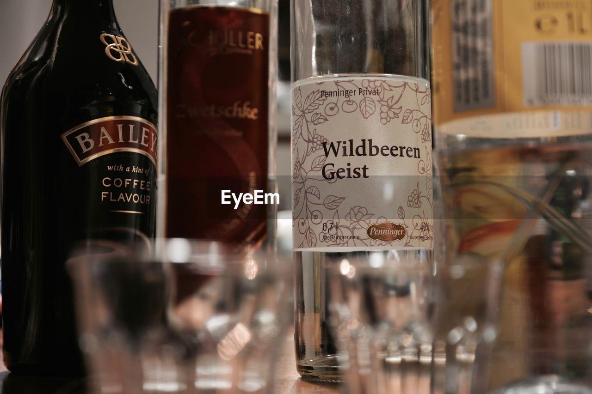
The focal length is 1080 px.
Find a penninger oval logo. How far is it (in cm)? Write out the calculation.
Pixel: (386, 232)
Endpoints: (366, 231), (406, 232)
Size in the image = √((406 - 366)² + (232 - 231)²) = 40 px
Real size ≈ 1.9 cm
Distance from the camera = focal length × real size / size in the image = 1080 × 1.9 / 40 = 51.3 cm
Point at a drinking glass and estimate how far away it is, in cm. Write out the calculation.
Pixel: (179, 317)
Endpoints: (78, 312), (286, 320)
Size in the image = √((286 - 78)² + (320 - 312)²) = 208 px
Real size ≈ 7.5 cm
Distance from the camera = focal length × real size / size in the image = 1080 × 7.5 / 208 = 38.9 cm
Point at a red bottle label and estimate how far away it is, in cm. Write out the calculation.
Pixel: (217, 121)
Endpoints: (213, 238), (219, 8)
Size in the image = √((219 - 213)² + (238 - 8)²) = 230 px
Real size ≈ 12.5 cm
Distance from the camera = focal length × real size / size in the image = 1080 × 12.5 / 230 = 58.7 cm
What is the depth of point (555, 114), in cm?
49.5
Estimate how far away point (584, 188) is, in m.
0.500
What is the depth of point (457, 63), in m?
0.516
